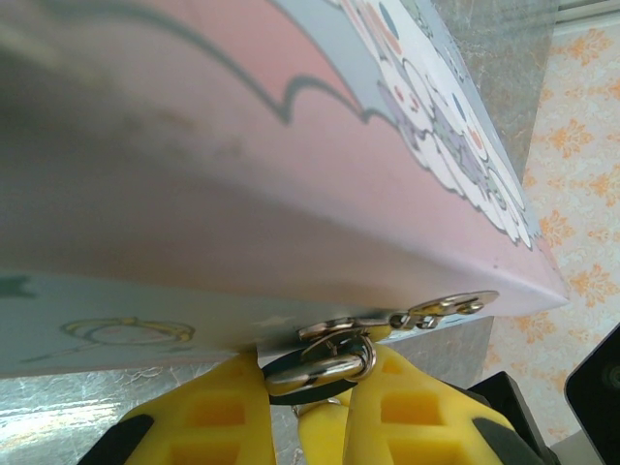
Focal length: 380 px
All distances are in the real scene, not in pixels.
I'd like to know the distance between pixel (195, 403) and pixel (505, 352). approximately 63.1 cm
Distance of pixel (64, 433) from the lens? approximately 13.7 cm
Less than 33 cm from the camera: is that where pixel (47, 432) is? yes
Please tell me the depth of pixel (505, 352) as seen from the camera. approximately 58.5 cm
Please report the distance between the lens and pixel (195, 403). approximately 7.0 cm
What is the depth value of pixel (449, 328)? approximately 40.7 cm
